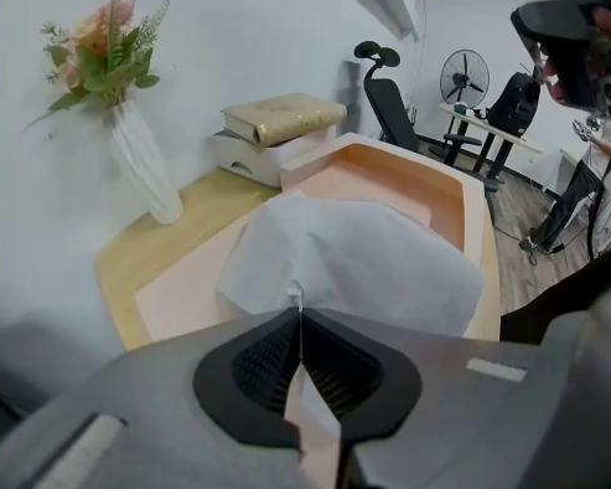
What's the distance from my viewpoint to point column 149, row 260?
It's about 25.0 cm away.

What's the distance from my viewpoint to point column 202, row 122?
It's about 32.6 cm away.

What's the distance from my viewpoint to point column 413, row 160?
It's about 31.2 cm away.

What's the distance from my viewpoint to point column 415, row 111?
It's about 167.1 cm away.

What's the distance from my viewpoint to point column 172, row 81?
It's about 22.5 cm away.

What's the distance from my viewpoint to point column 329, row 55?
It's about 52.8 cm away.

